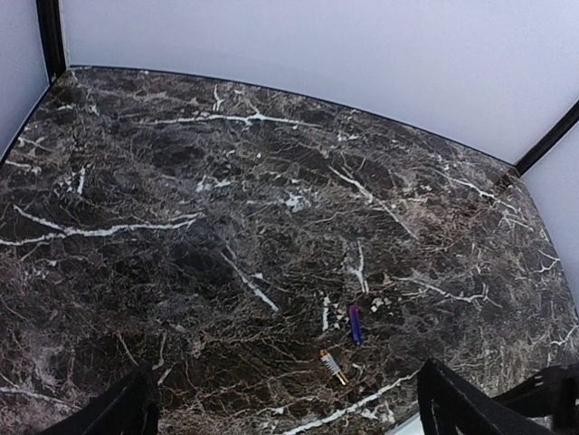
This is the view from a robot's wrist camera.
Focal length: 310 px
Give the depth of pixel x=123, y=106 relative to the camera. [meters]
About 0.397m from the camera.
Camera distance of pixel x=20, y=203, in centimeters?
That's 27.4cm.
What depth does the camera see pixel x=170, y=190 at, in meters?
Maybe 0.346m.
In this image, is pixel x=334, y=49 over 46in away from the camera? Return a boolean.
False
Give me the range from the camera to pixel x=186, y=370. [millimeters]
It's roughly 249mm from the lens.
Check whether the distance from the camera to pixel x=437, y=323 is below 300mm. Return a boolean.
False
